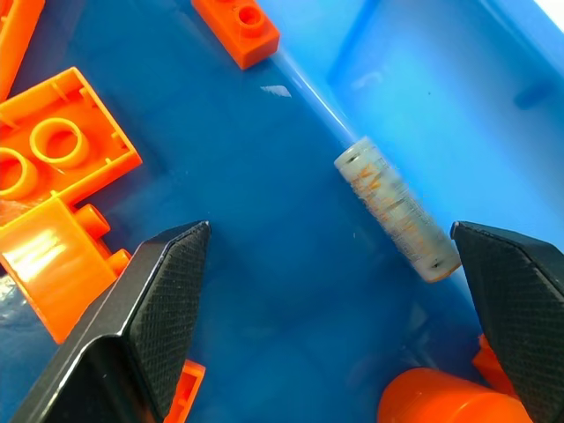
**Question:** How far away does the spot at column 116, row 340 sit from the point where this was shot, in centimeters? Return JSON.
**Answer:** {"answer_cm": 5.6}

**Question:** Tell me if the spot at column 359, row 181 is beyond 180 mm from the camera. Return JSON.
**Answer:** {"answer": false}

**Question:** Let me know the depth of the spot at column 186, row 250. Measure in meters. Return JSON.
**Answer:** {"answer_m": 0.083}

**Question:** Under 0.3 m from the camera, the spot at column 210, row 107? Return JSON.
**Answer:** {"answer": true}

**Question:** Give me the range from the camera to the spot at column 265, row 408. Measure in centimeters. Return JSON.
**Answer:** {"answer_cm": 9.5}

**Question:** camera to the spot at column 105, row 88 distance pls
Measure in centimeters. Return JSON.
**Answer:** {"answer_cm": 11.0}

